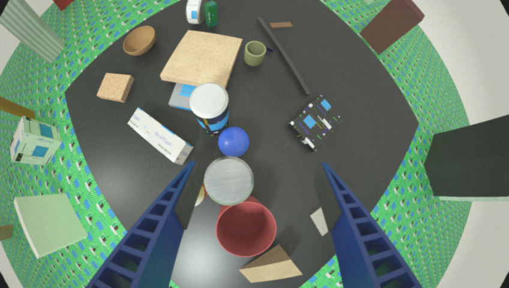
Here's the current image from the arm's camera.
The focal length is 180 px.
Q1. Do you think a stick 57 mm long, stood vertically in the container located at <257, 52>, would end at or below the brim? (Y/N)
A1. N

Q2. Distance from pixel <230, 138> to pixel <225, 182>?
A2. roughly 95 mm

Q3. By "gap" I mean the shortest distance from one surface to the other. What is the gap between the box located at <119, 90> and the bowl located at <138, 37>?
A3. roughly 53 mm

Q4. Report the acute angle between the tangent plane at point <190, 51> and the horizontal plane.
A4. roughly 8 degrees

